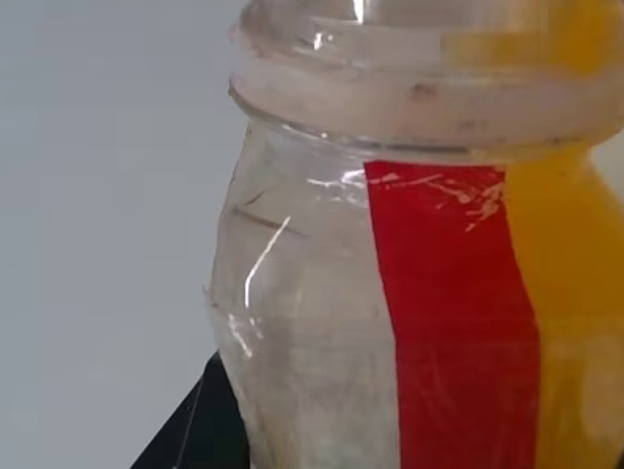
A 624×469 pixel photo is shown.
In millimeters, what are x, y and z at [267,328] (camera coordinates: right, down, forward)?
(-4, 10, 62)

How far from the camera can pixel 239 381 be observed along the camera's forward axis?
64 millimetres

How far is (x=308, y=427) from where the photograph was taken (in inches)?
2.38

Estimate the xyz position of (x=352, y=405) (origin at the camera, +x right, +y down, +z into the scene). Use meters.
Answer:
(0.004, 0.017, 0.059)

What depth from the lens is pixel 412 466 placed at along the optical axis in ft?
0.19

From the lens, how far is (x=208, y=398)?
0.07 metres

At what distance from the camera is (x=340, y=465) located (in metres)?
0.06

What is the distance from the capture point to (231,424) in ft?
0.21

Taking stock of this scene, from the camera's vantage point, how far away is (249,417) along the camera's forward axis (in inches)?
2.50

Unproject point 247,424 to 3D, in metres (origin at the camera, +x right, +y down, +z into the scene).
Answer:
(-0.007, 0.020, 0.064)

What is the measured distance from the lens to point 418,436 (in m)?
0.06

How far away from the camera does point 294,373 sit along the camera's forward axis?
6.1 centimetres
